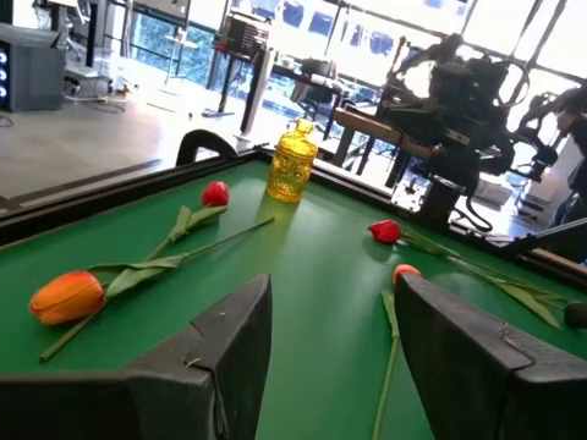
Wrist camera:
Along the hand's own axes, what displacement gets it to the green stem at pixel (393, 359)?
Right: 7.6 cm, down: 18.3 cm and forward: 19.8 cm.
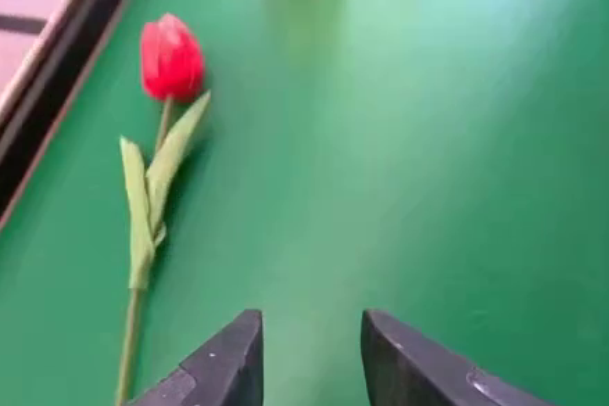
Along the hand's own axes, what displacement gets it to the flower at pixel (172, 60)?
Left: 6.5 cm, up: 7.1 cm and forward: 16.9 cm.
